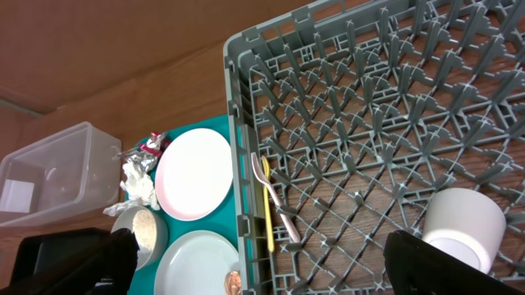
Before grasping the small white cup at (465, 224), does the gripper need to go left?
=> No
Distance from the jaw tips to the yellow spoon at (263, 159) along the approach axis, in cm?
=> Approx. 34.5 cm
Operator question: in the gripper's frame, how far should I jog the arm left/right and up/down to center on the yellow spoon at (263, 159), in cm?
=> 0.4 cm to the right, 14.4 cm down
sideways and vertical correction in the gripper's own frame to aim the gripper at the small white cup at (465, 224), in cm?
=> 20.4 cm to the right, 11.0 cm down
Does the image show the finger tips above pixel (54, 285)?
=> Yes
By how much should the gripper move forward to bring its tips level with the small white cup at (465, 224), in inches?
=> Approx. 5.4 in
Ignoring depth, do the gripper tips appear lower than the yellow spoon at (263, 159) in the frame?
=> Yes
